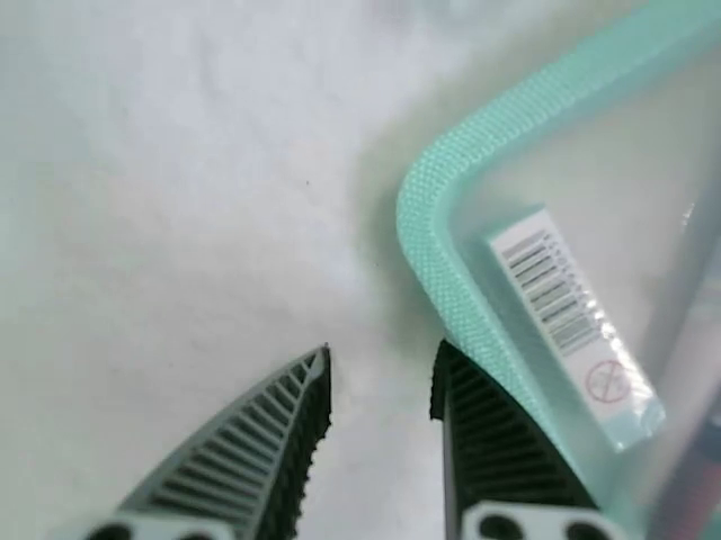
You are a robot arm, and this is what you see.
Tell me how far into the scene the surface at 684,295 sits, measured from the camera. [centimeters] 14.8 cm.
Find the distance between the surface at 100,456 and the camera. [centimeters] 15.8 cm.
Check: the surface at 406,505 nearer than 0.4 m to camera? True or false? true
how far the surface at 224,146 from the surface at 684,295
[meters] Looks like 0.136 m.
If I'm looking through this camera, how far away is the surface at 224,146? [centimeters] I'd estimate 13.4 cm.
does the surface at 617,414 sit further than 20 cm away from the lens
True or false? false
